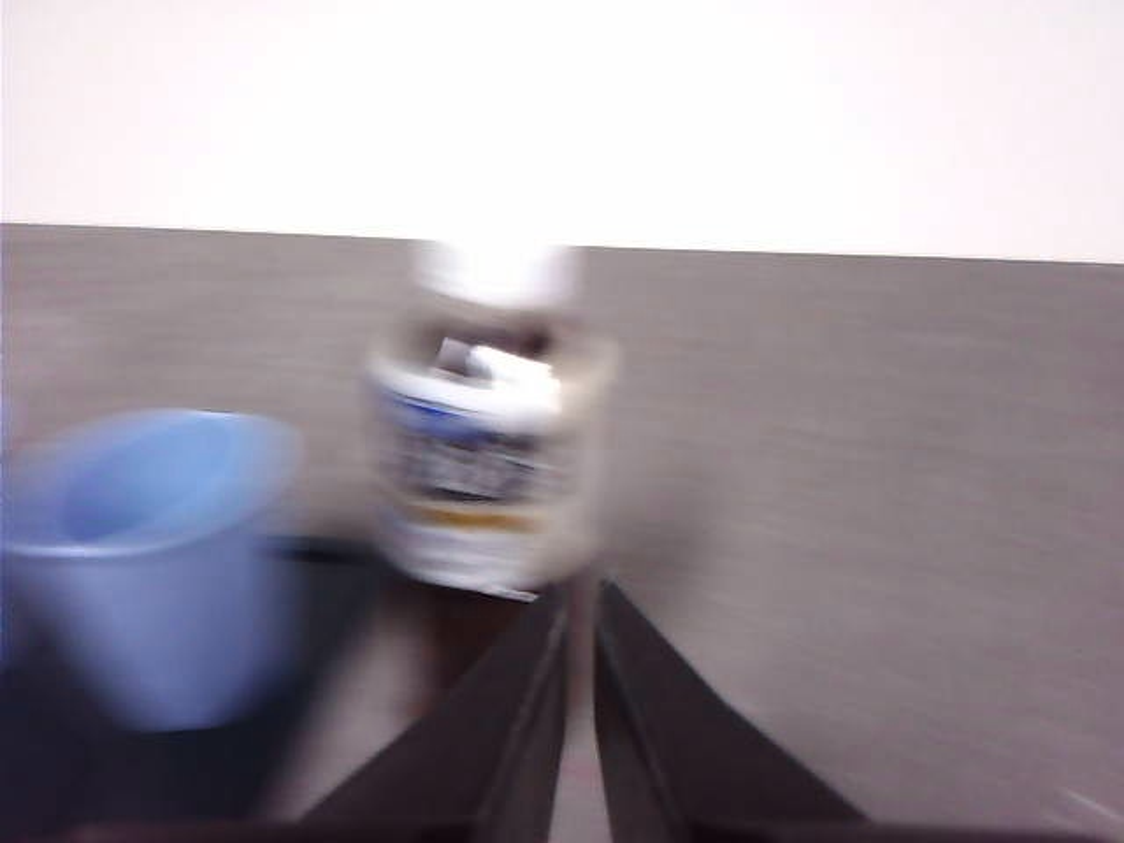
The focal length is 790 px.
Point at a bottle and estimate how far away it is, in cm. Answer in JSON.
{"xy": [489, 381], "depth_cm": 21.0}
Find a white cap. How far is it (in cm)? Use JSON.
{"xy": [497, 273], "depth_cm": 20.8}
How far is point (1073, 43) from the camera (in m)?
0.584
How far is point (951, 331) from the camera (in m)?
0.580
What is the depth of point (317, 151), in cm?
70.3
